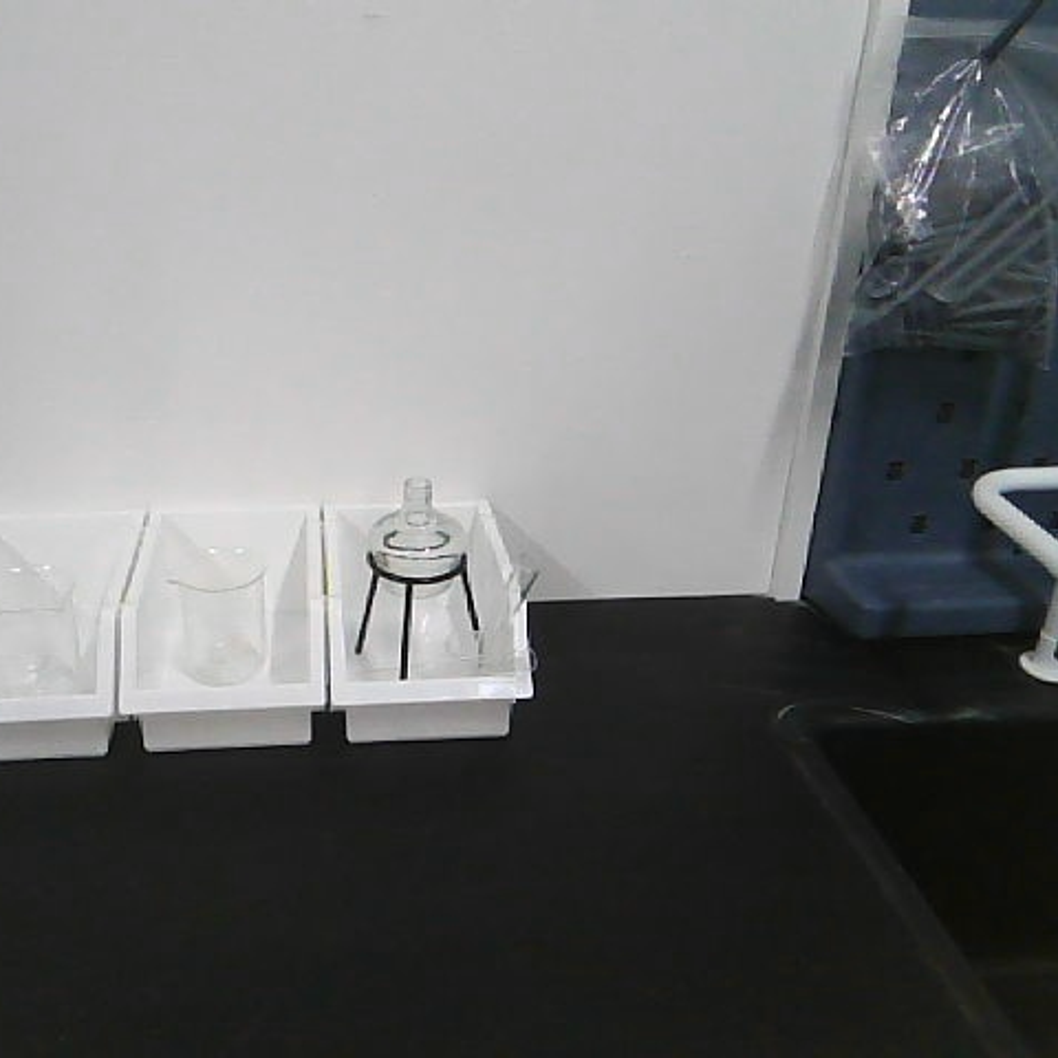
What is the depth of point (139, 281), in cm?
90.9
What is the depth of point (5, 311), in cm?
91.2
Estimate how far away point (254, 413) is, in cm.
96.3
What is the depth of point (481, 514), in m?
1.003
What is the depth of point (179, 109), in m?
0.858
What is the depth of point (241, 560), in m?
1.005
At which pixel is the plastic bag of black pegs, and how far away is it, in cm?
(979, 137), 86.3 cm
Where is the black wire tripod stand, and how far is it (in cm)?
(408, 583), 86.6 cm
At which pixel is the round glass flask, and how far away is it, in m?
(413, 552), 0.873 m
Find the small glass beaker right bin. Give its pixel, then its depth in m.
(503, 618), 0.841 m
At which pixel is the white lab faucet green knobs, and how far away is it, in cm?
(1039, 545), 77.3 cm
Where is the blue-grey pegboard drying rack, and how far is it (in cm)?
(902, 547), 104.9 cm
